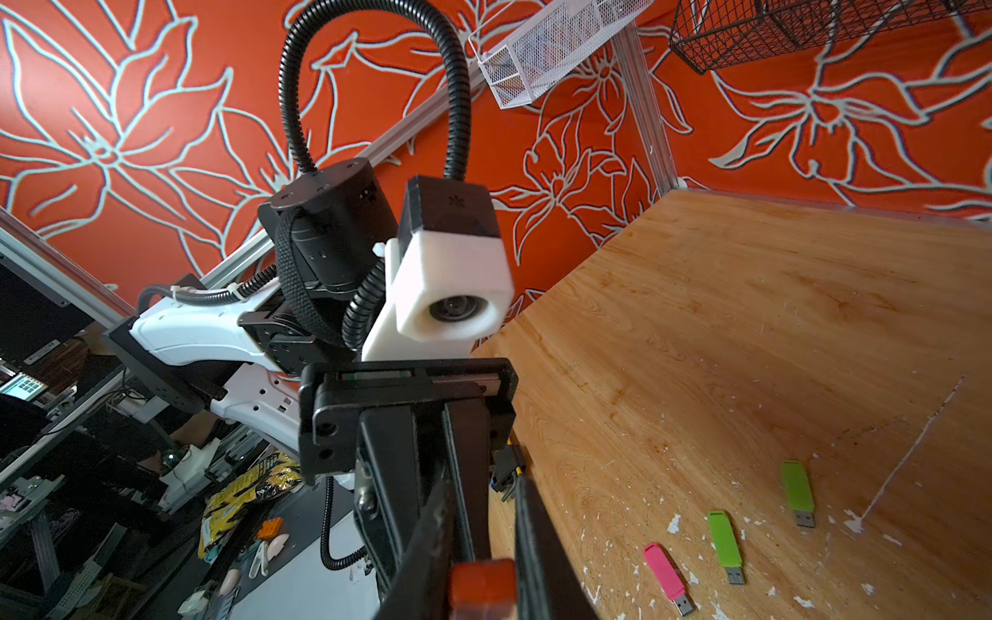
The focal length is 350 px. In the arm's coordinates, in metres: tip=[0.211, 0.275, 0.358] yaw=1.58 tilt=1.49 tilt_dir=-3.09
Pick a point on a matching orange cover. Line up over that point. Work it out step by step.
Matching orange cover: at (483, 588)
Where the gripper would land: below the picture
Error right in the picture ≈ 0.010 m
Error up in the picture ≈ -0.026 m (as if seen from straight overhead; perspective puts the point's pixel above the landing spot)
Picture right, in the arm's axes = (cos(yaw), sin(yaw)) = (cos(1.58), sin(1.58)) = (-0.009, 1.000)
Picture up, in the arm's axes = (-sin(yaw), cos(yaw)) = (-1.000, -0.009)
Move = error right × picture right + error up × picture up = 0.010 × (-0.009, 1.000) + (-0.026) × (-1.000, -0.009) = (0.026, 0.010) m
Target = tip + move = (0.211, 0.275) + (0.026, 0.010) = (0.237, 0.285) m
Length of the move = √(0.026² + 0.010²) = 0.028 m
Lined up before the move (within 0.02 m)? 0.028 ≥ 0.02, so no
